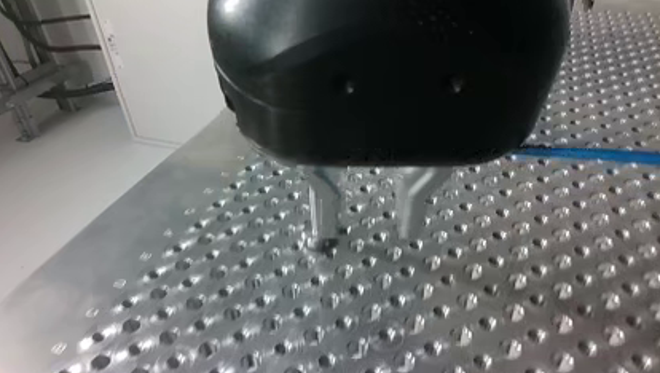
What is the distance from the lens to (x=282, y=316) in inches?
8.69

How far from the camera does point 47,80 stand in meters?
1.84

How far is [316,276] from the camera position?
0.787 feet

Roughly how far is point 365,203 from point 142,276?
128 mm

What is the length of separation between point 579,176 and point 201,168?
0.789 feet

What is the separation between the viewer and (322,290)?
0.23 meters

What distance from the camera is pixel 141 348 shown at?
0.21m

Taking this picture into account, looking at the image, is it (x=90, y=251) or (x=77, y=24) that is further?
(x=77, y=24)

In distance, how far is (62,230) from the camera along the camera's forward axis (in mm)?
1411

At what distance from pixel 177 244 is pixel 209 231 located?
1.8 centimetres

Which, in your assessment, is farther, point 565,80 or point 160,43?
point 160,43

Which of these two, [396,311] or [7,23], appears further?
[7,23]

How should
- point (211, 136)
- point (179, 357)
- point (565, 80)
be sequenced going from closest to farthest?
point (179, 357), point (211, 136), point (565, 80)

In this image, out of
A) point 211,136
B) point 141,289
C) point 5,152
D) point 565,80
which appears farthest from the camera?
point 5,152

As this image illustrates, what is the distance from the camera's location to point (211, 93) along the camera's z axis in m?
1.52

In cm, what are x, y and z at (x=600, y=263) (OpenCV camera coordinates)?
(13.3, 3.8, 23.8)

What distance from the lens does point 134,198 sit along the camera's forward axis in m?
0.30

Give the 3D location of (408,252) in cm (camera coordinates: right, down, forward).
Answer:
(4.1, 3.4, 25.1)

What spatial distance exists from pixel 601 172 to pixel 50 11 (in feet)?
6.62

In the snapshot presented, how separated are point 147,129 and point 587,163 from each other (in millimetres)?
1625

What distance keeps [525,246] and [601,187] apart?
78 mm

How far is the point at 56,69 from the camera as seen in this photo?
189.3cm

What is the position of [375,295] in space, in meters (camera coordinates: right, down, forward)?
(0.022, 0.052, 0.228)
